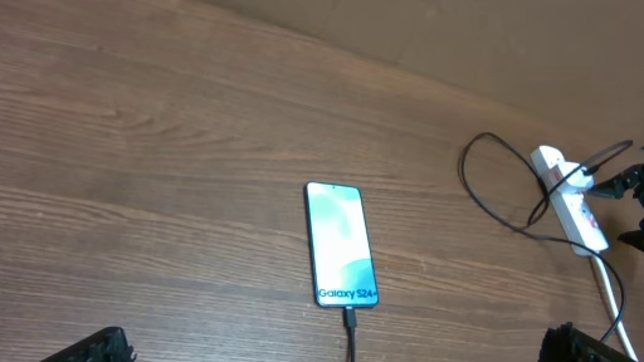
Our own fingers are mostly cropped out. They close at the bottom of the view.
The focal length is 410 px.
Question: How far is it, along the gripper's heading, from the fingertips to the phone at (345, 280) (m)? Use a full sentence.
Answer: The along-axis distance from the fingertips to the phone at (345, 280) works out to 0.303 m.

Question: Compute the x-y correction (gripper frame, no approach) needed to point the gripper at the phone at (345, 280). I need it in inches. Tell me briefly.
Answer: Move 0.8 in right and 8.1 in down.

